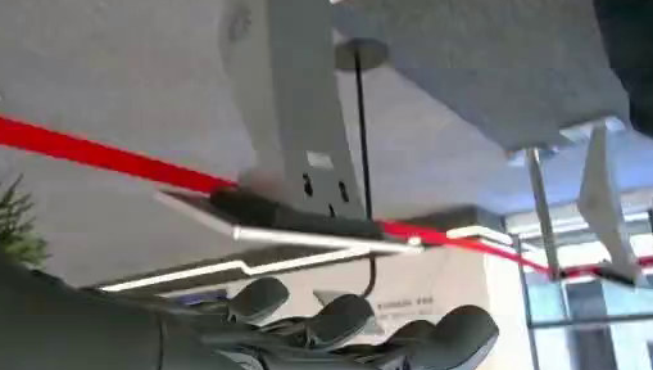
Between the spot at pixel (493, 130) and the spot at pixel (235, 18), the one that lies farther from the camera is the spot at pixel (493, 130).
As the crow flies, the spot at pixel (563, 148) to the spot at pixel (235, 18) is 11.1 ft.
The spot at pixel (21, 84) and the spot at pixel (155, 105) sit about 2.1 ft from each other.
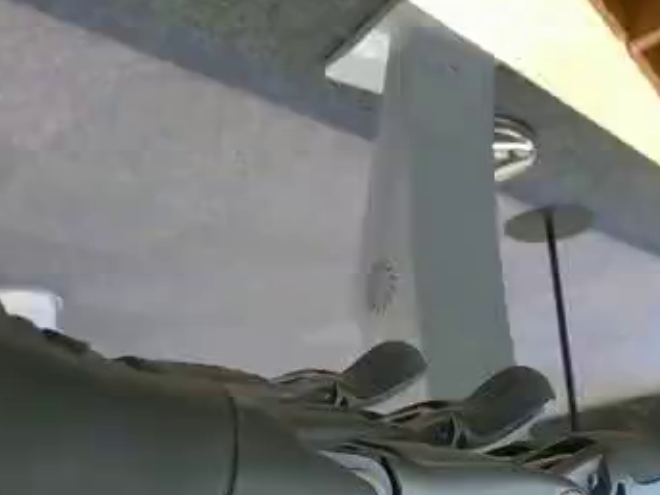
Between the spot at pixel (401, 251) and the spot at pixel (306, 99), the one that lies farther from the camera is the spot at pixel (306, 99).
As the crow flies, the spot at pixel (401, 251) to the spot at pixel (268, 257) is 4.8 ft.
The spot at pixel (306, 99) and the spot at pixel (491, 0) sit about 5.2 ft from each other.
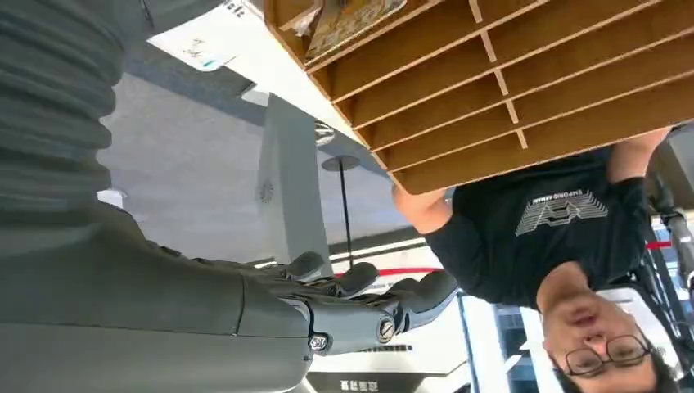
Between the spot at pixel (217, 142) and the spot at pixel (502, 132), the one that lies farther from the camera is the spot at pixel (217, 142).
As the crow flies, the spot at pixel (123, 164) to the spot at pixel (591, 109) is 8.7 ft.
The spot at pixel (632, 241) and the spot at pixel (468, 194) sit about 1.3 ft from each other.
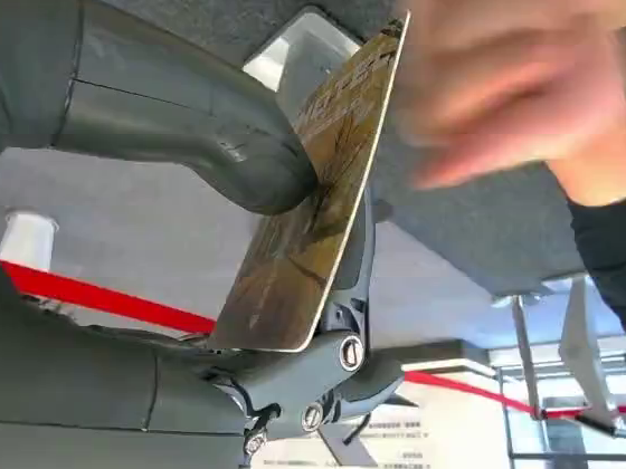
Between the spot at pixel (435, 299) and the spot at pixel (253, 49), the one that lies farther from the camera is the spot at pixel (435, 299).
As the crow flies, the spot at pixel (475, 424) to the spot at pixel (253, 49) is 16.4 ft.
The spot at pixel (160, 231) and the spot at pixel (400, 266) sit about 5.3 ft from each other.
